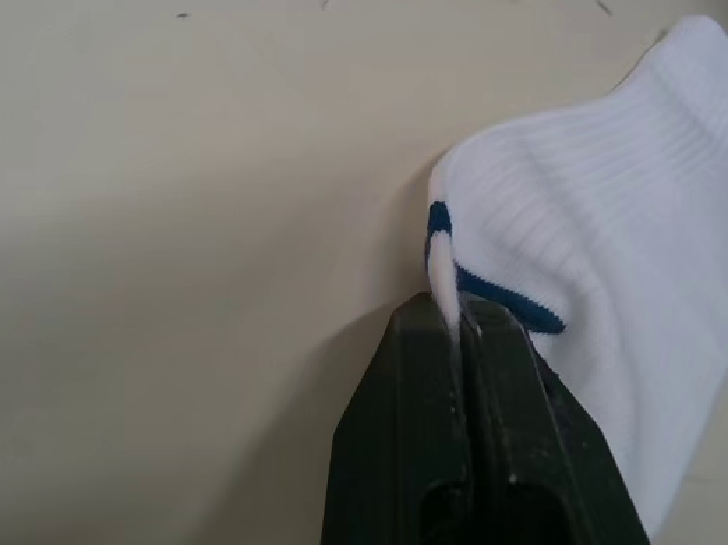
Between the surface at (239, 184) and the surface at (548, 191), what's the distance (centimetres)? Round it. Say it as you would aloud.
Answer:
six centimetres
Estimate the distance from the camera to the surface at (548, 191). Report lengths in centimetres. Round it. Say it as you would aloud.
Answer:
twelve centimetres
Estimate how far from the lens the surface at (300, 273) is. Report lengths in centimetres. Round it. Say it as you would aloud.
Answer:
ten centimetres
